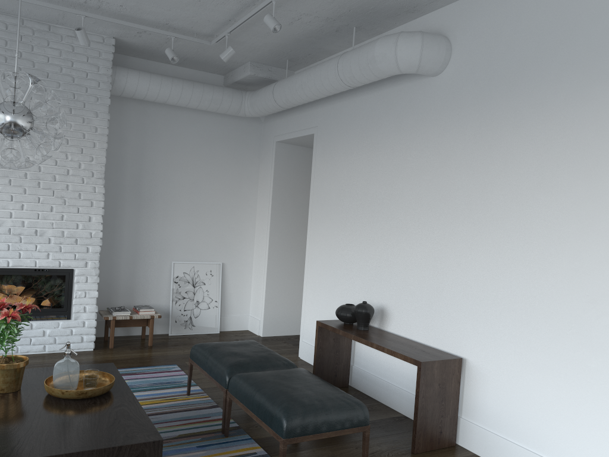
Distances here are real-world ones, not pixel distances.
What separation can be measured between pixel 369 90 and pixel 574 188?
7.57ft

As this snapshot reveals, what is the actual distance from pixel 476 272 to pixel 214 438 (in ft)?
6.91

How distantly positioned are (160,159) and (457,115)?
146 inches

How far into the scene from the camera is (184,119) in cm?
638

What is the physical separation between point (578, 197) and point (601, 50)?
83 cm

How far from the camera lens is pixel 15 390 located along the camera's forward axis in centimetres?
302

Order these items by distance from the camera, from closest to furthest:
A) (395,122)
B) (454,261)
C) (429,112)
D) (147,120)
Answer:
(454,261), (429,112), (395,122), (147,120)

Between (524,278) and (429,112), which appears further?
(429,112)

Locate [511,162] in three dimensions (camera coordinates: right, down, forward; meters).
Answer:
(1.36, -0.43, 3.46)

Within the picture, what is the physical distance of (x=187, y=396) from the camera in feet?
14.0

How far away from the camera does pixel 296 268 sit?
679 cm

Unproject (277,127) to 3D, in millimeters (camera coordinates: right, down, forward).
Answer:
(-335, -1254, 6520)

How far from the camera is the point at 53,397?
2974 millimetres

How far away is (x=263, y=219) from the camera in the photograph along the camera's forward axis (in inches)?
265

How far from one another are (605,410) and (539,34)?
226 cm

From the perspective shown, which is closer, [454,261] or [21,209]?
[454,261]

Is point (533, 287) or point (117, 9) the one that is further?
point (117, 9)

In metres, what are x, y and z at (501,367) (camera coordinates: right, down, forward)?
(1.29, 0.91, 3.45)

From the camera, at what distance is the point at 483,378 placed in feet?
11.7

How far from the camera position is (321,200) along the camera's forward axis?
5521 millimetres

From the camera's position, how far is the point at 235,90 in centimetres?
624

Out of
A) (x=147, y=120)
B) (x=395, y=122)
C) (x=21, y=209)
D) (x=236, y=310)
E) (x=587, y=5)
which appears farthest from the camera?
(x=236, y=310)

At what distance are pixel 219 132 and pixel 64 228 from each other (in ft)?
7.34
